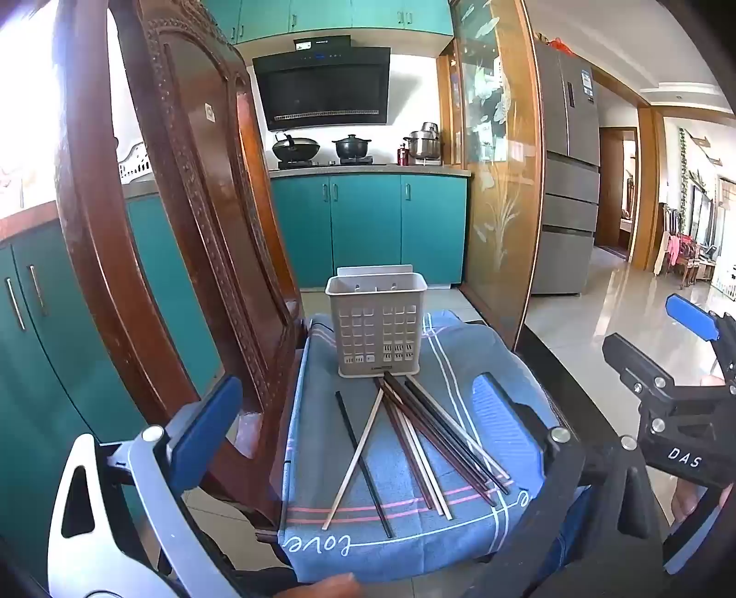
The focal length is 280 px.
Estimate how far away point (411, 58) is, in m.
1.65
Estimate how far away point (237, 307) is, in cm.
26.7
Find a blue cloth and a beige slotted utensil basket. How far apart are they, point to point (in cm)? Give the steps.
Blue cloth: at (460, 349), depth ≈ 48.6 cm
Beige slotted utensil basket: at (375, 322), depth ≈ 41.3 cm
Difference in the image plane ≈ 17.2 cm
Depth difference = 48.6 − 41.3 = 7.3 cm
Distance = √(difference in the image plane² + depth difference²) = √(17.2² + 7.3²) = 18.7 cm
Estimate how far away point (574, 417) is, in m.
0.74
